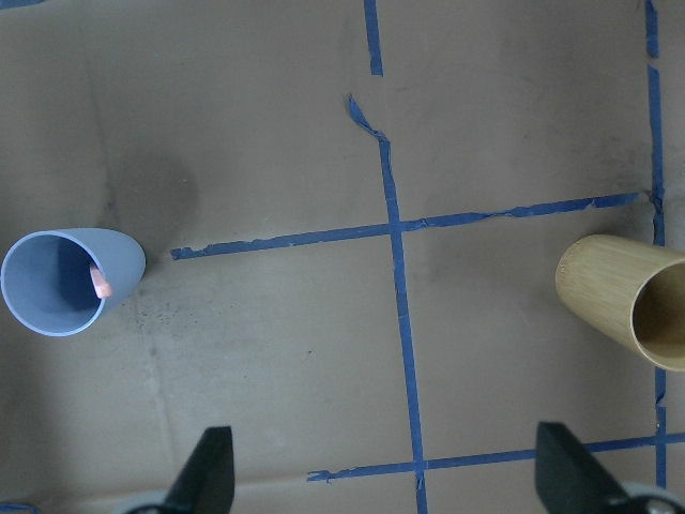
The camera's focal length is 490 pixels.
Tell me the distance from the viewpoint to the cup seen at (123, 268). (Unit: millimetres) 395 millimetres
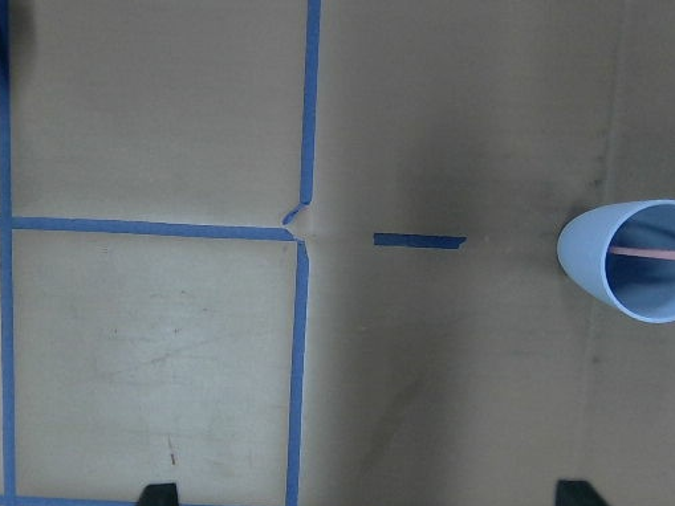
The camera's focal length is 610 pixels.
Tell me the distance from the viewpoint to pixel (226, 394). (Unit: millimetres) 507 millimetres
